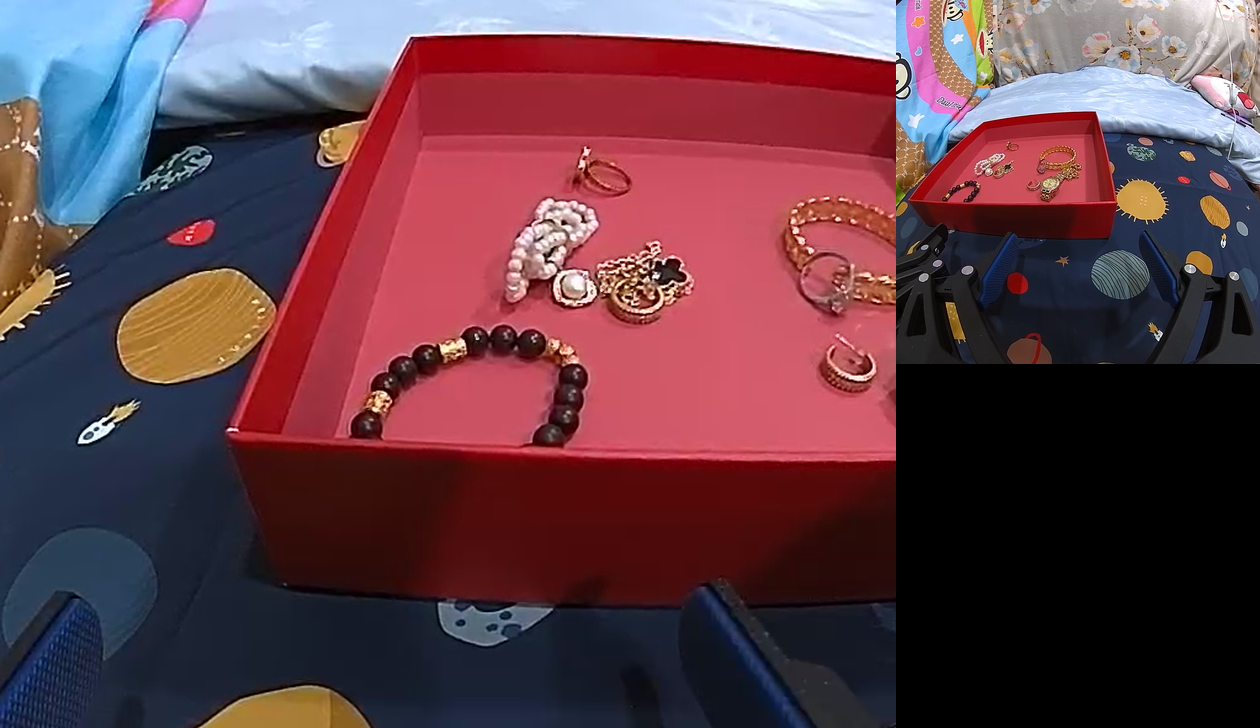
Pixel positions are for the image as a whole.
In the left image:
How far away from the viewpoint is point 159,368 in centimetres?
22.4

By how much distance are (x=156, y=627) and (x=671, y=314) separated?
6.71 inches

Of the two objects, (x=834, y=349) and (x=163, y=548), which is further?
(x=834, y=349)

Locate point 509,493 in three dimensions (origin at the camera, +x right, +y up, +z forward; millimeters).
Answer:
(11, -22, 129)

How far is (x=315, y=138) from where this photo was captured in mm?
342

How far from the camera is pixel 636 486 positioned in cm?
12.4

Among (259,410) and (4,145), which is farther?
(4,145)

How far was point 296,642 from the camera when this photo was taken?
0.491 ft

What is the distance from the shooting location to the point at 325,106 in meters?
0.346

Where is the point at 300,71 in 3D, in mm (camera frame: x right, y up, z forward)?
(-68, 140, 336)

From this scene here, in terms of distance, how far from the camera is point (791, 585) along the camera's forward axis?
0.463 ft

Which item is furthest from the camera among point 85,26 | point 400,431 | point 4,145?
point 85,26

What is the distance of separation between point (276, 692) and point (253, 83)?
0.291 meters

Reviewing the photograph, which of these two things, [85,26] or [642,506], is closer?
[642,506]

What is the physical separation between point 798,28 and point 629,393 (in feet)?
0.940

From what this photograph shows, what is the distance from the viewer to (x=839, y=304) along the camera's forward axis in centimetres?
22.4

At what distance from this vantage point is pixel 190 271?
264mm

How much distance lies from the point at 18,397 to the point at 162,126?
199mm

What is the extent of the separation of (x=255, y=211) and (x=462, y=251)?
92 millimetres

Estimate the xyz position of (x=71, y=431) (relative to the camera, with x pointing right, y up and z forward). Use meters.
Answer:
(-0.111, -0.020, 0.203)

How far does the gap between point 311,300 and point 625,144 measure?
0.197 metres

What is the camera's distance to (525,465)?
123mm

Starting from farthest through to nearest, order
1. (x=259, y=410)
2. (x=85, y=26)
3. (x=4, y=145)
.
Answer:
1. (x=85, y=26)
2. (x=4, y=145)
3. (x=259, y=410)
